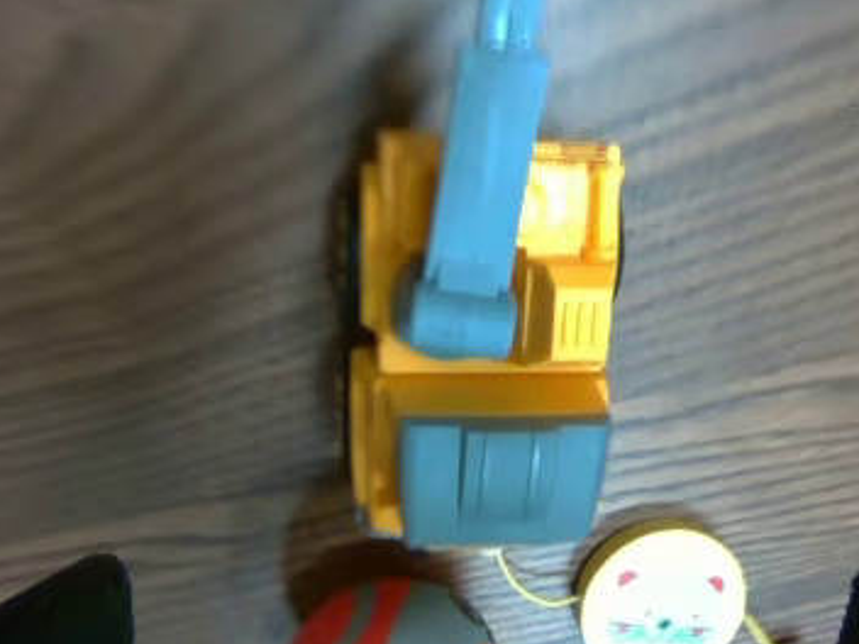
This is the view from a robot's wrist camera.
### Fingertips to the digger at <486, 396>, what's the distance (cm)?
Roughly 5.8 cm.

